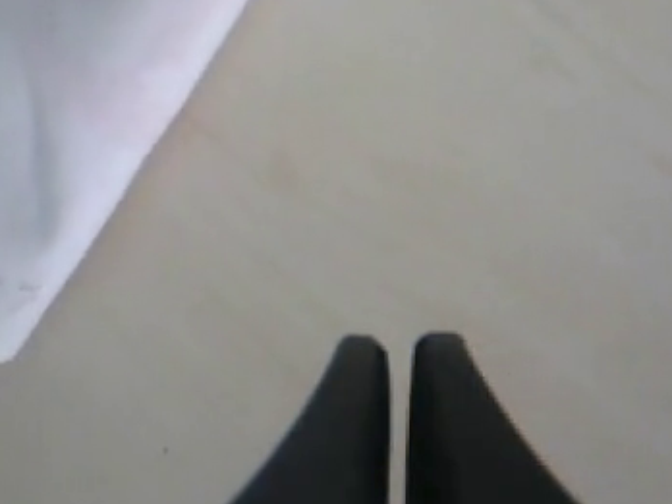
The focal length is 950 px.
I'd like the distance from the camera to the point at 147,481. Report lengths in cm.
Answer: 23.8
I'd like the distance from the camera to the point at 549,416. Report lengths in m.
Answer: 0.190
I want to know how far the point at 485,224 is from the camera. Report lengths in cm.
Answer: 19.3
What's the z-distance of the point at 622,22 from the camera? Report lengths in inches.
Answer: 6.9
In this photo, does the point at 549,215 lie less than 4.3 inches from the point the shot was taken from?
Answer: no
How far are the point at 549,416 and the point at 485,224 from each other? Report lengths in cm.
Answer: 4.0
